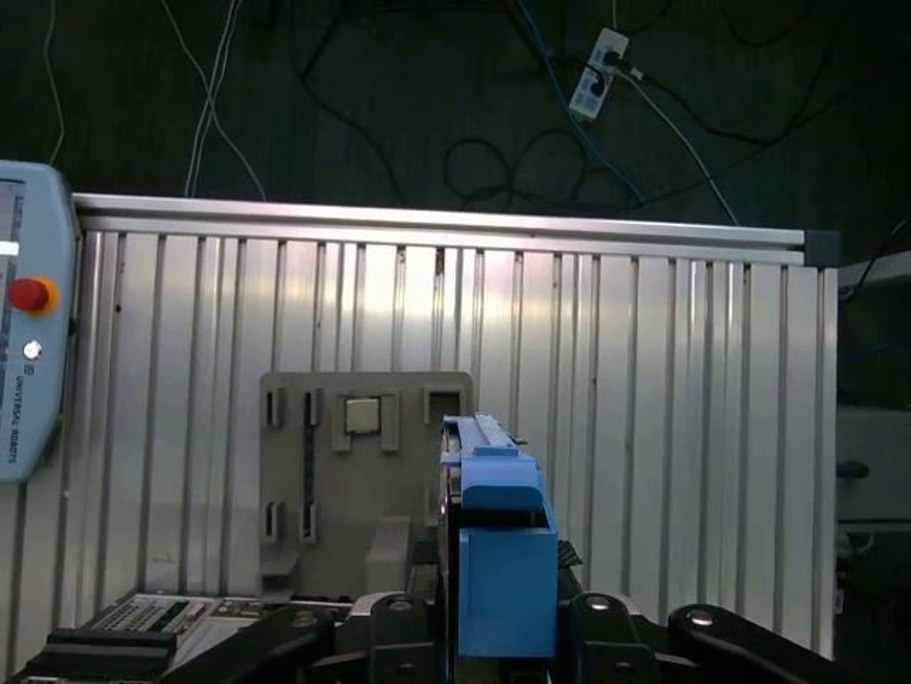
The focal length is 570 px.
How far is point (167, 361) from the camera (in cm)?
55.8
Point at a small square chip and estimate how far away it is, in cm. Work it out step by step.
Location: (365, 413)
Opposite edges: (362, 398), (362, 433)
Size in the image = 433 - 398 = 35 px
Real size ≈ 3.4 cm
Depth = focal length × real size / size in the image = 570 × 3.4 / 35 = 55.4 cm
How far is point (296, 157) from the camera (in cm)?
141.9
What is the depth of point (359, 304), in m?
0.57
